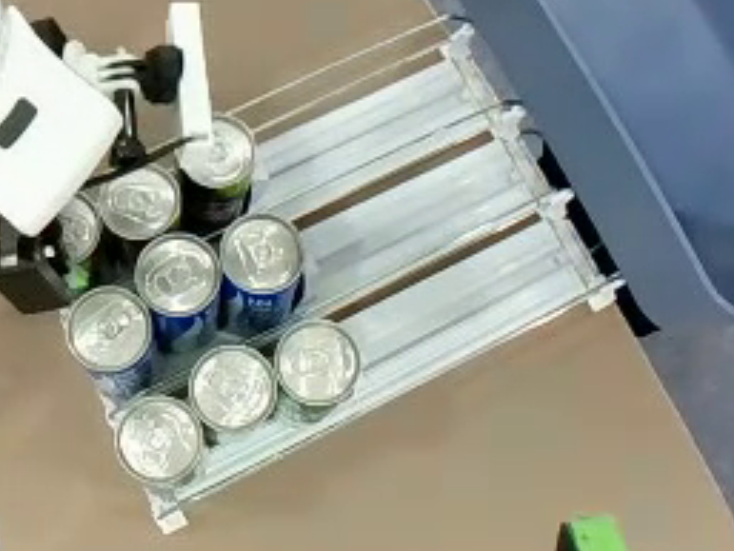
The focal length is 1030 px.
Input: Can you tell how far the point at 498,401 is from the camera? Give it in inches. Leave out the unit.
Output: 29.8
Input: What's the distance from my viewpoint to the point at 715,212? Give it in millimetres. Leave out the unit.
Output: 632
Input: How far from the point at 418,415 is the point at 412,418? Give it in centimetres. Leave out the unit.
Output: 0.5
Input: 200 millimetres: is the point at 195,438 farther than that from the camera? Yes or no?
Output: Yes.
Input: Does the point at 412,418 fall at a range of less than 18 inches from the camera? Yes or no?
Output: No.
